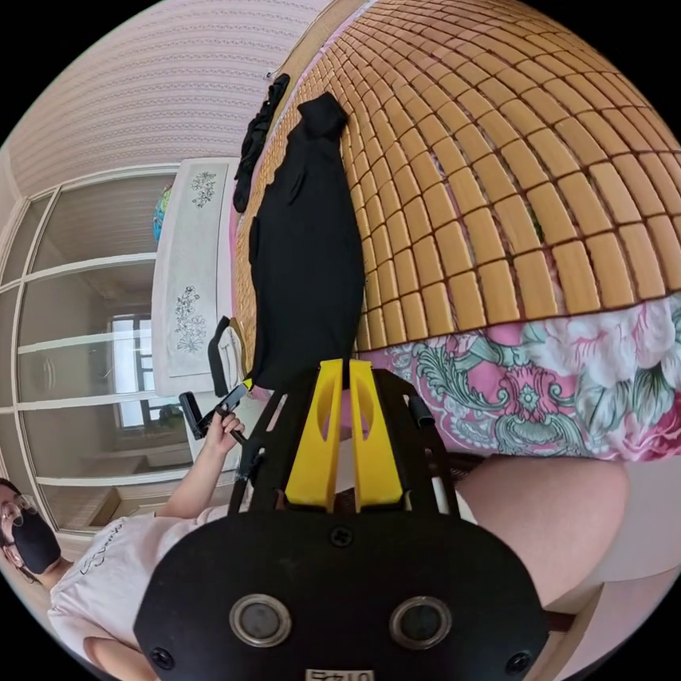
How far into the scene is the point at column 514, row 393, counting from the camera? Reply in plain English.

Relative to the camera, the point at column 514, row 393 sits at a depth of 11.7 cm.

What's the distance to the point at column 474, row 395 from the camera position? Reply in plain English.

The distance from the camera to the point at column 474, row 395 comes out to 14.3 cm.

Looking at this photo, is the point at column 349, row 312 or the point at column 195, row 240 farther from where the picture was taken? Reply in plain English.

For the point at column 349, row 312 versus the point at column 195, row 240, the deeper object is the point at column 195, row 240.

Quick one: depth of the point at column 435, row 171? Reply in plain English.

Looking through the camera, the point at column 435, row 171 is about 14.8 cm away.

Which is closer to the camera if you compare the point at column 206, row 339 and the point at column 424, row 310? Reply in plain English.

The nearer to the camera, of the point at column 206, row 339 and the point at column 424, row 310, is the point at column 424, row 310.

